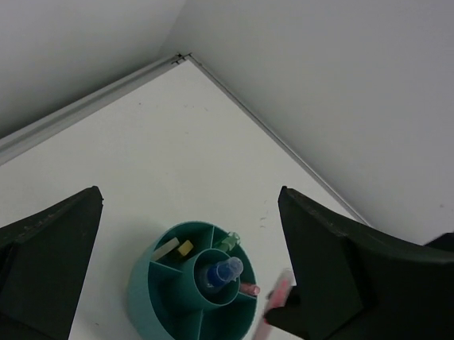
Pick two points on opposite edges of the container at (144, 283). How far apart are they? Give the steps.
True size ≈ 15.8 cm
Edge pixels: (128, 283), (254, 283)
Size in pixels = 254 - 128 = 126 px
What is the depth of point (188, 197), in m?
0.536
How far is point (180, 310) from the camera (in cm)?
36.7
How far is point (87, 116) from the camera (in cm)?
52.3
